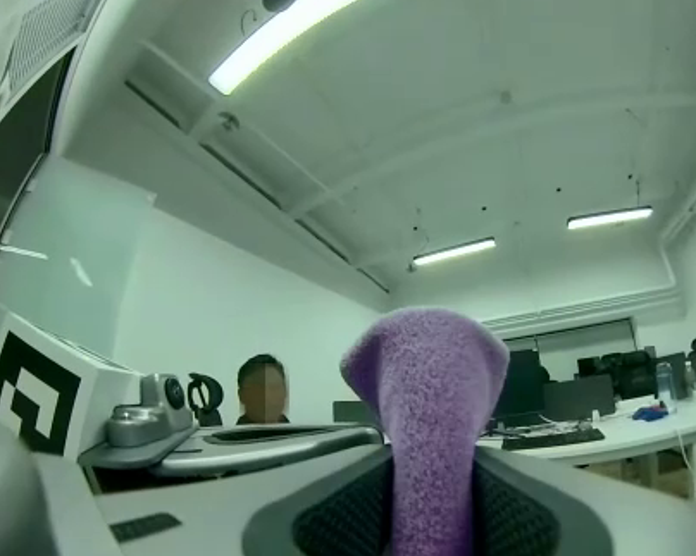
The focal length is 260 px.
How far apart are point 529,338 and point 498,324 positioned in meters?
0.726

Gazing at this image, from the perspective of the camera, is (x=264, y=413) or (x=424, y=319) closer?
(x=424, y=319)

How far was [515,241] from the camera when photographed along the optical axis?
370.6cm

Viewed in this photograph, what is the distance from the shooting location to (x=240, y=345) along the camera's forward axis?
268.0 cm

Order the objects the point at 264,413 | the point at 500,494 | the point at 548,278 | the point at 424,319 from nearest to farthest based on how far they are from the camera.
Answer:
the point at 500,494 < the point at 424,319 < the point at 264,413 < the point at 548,278

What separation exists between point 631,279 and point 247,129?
5.623m

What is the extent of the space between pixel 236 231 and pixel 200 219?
1.450 feet

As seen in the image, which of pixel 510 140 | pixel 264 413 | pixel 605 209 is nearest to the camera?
pixel 264 413

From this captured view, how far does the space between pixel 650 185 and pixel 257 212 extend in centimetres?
528.3

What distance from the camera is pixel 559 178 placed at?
2.537 m

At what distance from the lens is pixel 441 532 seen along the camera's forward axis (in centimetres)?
5.9

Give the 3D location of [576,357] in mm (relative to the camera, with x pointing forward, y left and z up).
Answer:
(3050, -3702, -1240)

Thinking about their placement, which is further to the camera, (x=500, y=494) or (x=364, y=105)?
(x=364, y=105)

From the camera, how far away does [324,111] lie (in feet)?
8.384

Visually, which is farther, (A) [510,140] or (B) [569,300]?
(B) [569,300]

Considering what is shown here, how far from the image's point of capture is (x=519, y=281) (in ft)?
12.337

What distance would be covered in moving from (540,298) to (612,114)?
287.6 centimetres

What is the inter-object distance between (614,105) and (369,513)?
3.309 m

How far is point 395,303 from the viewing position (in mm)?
5352

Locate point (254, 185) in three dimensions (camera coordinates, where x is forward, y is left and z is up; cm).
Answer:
(338.6, 121.6, 117.8)

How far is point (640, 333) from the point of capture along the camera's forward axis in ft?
7.602

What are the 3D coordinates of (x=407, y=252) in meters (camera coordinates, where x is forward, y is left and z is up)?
(4.220, -0.953, 0.440)

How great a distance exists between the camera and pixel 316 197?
3359 millimetres
